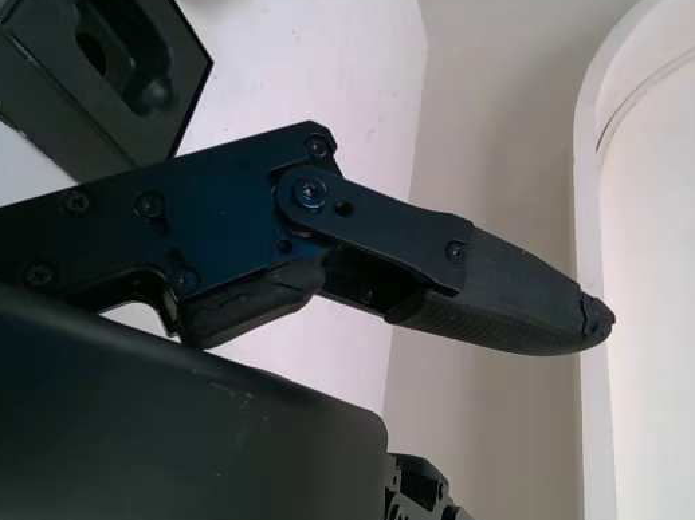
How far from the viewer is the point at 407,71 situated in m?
0.775

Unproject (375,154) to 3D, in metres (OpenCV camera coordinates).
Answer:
(0.032, -0.124, 0.632)

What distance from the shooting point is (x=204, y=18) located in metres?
0.325

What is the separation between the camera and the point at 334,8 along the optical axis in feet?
1.715

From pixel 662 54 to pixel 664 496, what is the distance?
0.595 meters

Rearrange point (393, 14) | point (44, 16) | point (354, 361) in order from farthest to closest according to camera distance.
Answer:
point (393, 14) > point (354, 361) > point (44, 16)

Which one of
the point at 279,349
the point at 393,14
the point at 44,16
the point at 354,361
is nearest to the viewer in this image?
the point at 44,16

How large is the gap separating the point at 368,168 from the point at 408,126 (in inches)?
8.12

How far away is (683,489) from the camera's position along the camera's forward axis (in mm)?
495

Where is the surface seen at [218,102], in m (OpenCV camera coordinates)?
(-0.082, -0.100, 0.339)

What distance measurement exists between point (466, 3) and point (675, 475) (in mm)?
799

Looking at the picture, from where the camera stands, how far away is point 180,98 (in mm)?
244

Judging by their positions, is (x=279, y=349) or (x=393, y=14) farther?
(x=393, y=14)

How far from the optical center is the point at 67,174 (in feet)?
0.765

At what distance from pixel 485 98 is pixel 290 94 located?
52.5 centimetres

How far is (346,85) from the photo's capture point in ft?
1.809

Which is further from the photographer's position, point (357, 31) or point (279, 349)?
point (357, 31)

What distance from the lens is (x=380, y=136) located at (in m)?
0.655

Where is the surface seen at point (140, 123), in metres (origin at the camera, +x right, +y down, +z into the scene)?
(-0.086, -0.056, 0.220)

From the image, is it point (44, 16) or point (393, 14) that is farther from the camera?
point (393, 14)

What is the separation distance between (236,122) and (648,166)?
57.7 cm

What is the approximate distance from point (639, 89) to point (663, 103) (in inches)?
1.90

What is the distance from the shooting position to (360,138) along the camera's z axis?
585 millimetres
